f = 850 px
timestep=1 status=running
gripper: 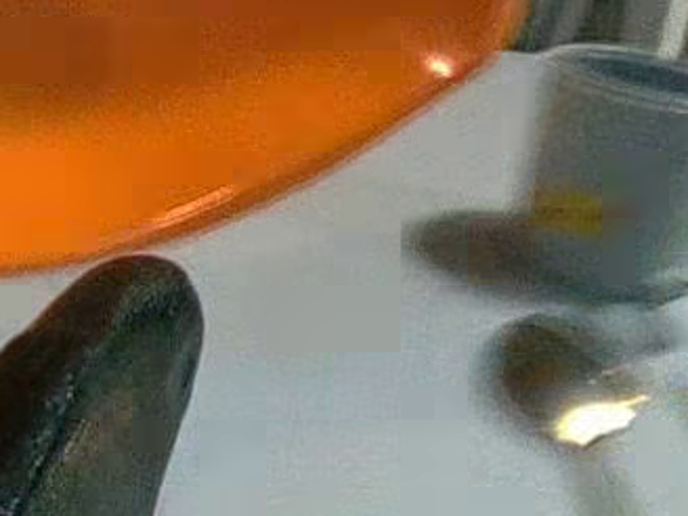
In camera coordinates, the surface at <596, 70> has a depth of 339 millimetres.
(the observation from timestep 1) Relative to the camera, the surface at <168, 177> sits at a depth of 166 millimetres.
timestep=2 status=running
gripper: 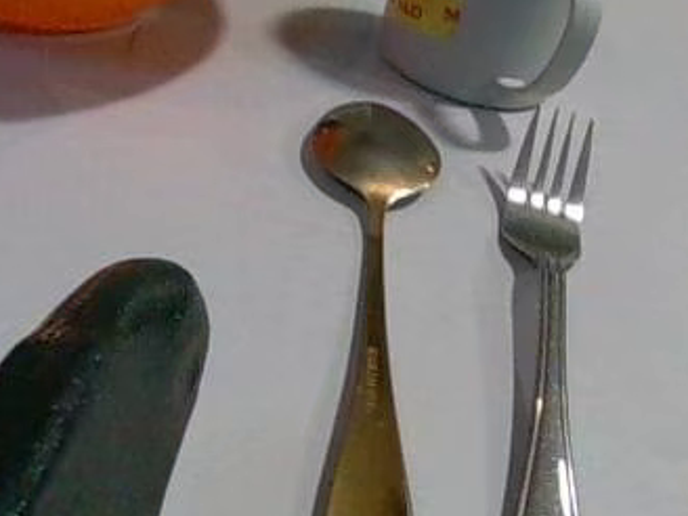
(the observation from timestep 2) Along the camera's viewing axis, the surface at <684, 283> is 244 millimetres out.
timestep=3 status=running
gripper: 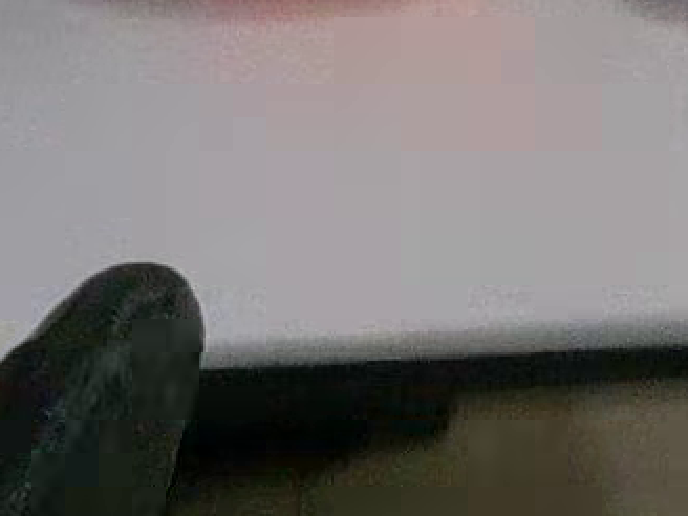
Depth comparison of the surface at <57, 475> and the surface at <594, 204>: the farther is the surface at <594, 204>.
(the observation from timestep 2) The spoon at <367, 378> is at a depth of 186 millimetres.
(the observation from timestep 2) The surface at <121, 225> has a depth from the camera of 213 millimetres.
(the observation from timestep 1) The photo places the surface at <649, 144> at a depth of 285 millimetres.
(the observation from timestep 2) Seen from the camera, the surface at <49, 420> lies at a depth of 68 millimetres.
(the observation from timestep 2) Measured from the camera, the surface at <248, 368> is 183 millimetres away.
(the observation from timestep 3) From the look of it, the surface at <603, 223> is 186 millimetres from the camera.
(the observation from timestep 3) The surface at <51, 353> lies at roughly 75 millimetres from the camera.
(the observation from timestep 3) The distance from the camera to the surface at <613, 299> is 164 millimetres.
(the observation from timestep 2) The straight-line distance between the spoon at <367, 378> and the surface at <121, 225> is 75 millimetres.
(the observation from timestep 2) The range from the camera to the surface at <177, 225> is 218 millimetres.
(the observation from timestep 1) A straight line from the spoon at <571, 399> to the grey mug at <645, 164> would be 92 millimetres long.
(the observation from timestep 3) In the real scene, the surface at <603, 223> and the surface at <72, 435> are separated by 144 millimetres, point to point.
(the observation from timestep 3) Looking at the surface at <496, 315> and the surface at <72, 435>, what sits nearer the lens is the surface at <72, 435>.
